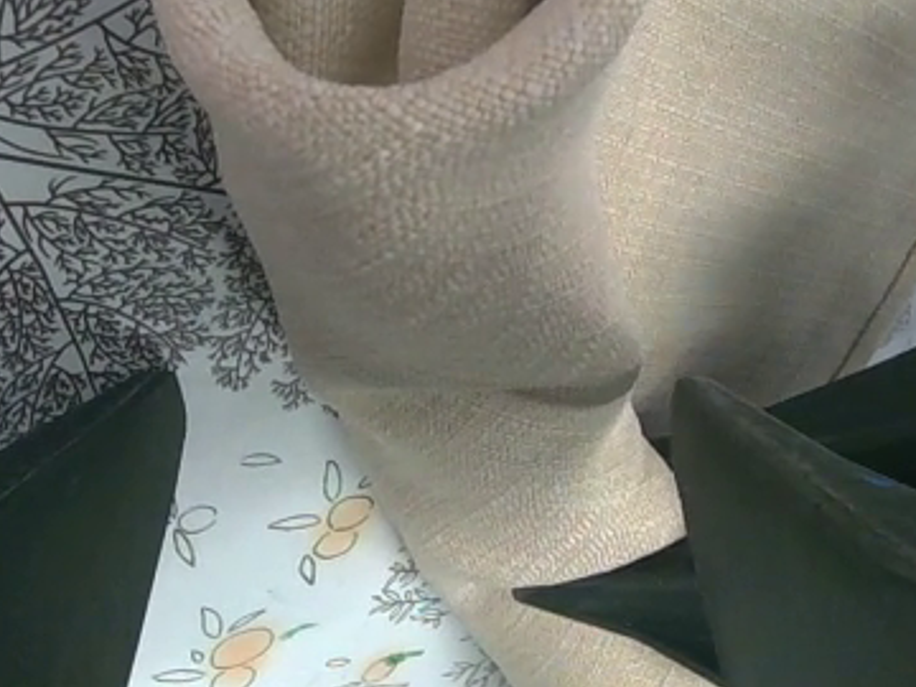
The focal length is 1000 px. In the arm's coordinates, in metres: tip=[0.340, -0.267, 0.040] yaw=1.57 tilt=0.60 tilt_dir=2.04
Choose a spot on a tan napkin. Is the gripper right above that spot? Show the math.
Tan napkin: at (520, 192)
Spot straight below the gripper: (421, 399)
Error right in the picture ≈ 0.002 m
Error up in the picture ≈ 0.045 m
Picture right, in the arm's axes = (cos(yaw), sin(yaw)) = (cos(1.57), sin(1.57)) = (0.001, 1.000)
Picture up, in the arm's axes = (-sin(yaw), cos(yaw)) = (-1.000, 0.001)
Move = error right × picture right + error up × picture up = 0.002 × (0.001, 1.000) + 0.045 × (-1.000, 0.001) = (-0.045, 0.002) m
Target = tip + move = (0.340, -0.267) + (-0.045, 0.002) = (0.295, -0.265) m
Length of the move = √((-0.045)² + 0.002²) = 0.045 m
Lined up (within 0.02 m)? 0.045 ≥ 0.02, so no
